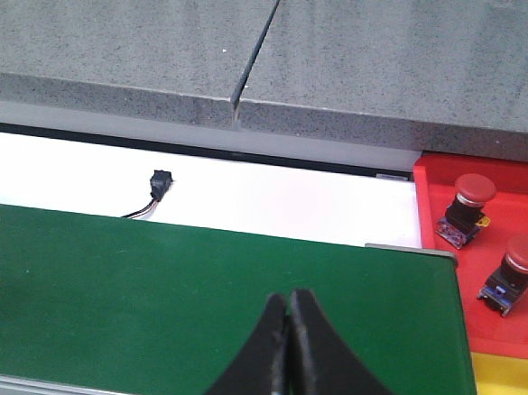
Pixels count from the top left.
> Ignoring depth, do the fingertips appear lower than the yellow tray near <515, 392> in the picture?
no
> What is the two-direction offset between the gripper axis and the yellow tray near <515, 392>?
right 18.4 cm, down 20.2 cm
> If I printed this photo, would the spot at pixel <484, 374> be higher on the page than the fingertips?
no
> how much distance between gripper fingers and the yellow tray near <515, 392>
33.5 cm
